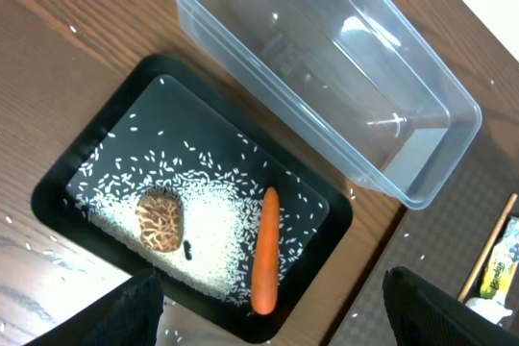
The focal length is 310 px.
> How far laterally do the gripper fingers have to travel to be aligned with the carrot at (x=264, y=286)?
left: 1.0 cm
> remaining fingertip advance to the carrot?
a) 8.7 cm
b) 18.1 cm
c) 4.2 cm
b) 18.1 cm
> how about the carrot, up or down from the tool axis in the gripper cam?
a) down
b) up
a) down
